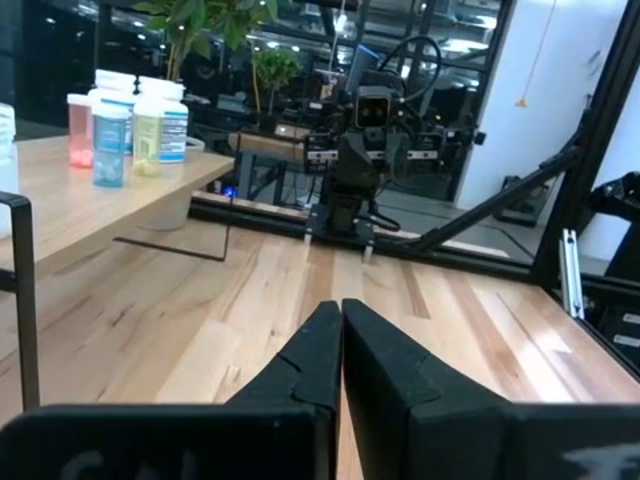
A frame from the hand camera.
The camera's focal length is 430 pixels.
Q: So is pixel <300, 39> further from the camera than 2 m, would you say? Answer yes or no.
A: Yes
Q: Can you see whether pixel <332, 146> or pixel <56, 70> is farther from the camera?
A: pixel <56, 70>
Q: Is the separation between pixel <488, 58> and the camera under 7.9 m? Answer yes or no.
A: Yes
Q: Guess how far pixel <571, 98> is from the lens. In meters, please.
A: 4.30
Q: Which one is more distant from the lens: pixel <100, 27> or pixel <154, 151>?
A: pixel <100, 27>
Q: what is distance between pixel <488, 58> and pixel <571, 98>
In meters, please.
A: 0.88
